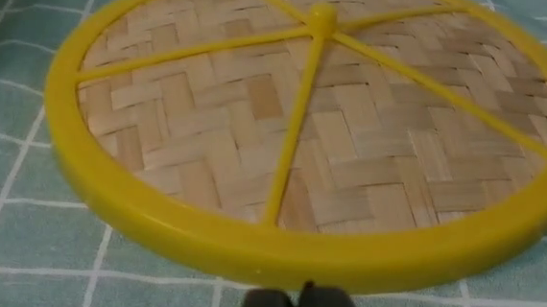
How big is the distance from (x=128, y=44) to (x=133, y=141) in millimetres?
79

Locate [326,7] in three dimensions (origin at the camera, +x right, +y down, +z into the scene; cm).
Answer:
(2.7, -7.4, 43.5)

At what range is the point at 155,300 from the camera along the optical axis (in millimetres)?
310

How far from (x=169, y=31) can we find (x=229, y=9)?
0.037 metres

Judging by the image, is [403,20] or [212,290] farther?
[403,20]

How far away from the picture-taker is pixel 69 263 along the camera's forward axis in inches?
12.68

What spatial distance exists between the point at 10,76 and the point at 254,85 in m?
0.129

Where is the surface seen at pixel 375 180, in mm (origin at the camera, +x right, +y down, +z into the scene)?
(40, 11, 341)

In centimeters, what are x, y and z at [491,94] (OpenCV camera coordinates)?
(9.8, -2.7, 39.3)

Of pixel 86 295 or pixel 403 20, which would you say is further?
pixel 403 20

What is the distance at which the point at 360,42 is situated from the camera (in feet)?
1.366

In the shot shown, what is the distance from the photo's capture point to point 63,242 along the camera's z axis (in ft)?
1.087

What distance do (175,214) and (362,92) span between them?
114 mm

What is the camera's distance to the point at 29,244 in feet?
1.080

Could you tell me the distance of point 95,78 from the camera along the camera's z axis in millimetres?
389

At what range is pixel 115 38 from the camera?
0.419 m

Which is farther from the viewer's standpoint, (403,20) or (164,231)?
(403,20)

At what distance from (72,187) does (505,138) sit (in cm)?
18.1

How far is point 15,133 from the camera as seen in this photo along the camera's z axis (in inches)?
15.17

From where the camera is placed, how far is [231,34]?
1.395 feet

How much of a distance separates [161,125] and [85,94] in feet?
0.137
